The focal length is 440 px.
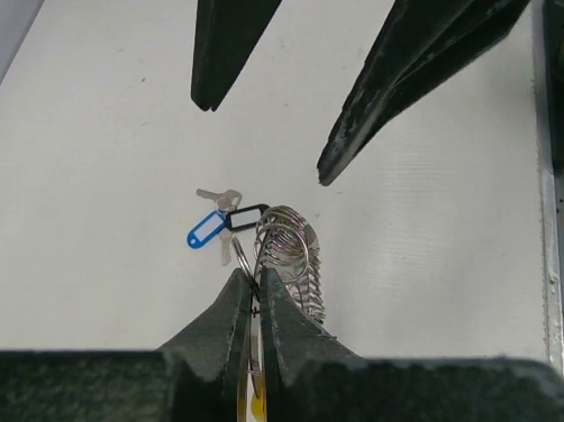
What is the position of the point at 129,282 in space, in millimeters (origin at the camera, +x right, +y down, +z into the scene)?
(-154, 72, 435)

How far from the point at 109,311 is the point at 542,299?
38.0 centimetres

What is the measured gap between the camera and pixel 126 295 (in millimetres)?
429

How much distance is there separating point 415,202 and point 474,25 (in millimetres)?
285

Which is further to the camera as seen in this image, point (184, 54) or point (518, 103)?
point (184, 54)

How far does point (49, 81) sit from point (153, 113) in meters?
0.20

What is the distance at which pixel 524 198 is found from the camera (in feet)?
1.24

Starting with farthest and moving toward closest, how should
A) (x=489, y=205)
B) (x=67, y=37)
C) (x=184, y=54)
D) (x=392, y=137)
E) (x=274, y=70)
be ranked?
(x=67, y=37) → (x=184, y=54) → (x=274, y=70) → (x=392, y=137) → (x=489, y=205)

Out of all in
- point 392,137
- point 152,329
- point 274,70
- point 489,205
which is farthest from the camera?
point 274,70

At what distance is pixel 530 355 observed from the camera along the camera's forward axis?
325 mm

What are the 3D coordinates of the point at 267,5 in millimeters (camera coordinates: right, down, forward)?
(-5, -68, 147)

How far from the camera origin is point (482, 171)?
39.6 cm

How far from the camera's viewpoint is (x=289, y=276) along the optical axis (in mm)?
167

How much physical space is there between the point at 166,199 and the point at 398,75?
0.39 meters

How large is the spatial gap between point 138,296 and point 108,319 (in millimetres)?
37

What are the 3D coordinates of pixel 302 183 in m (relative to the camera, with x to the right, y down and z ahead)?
(0.020, -0.027, 0.436)

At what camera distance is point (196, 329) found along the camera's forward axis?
91 mm

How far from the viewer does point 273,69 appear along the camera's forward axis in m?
0.51

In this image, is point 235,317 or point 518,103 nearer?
point 235,317

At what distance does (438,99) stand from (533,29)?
0.12 metres

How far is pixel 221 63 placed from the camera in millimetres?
143

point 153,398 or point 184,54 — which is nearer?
point 153,398

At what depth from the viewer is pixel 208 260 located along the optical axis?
0.42 meters
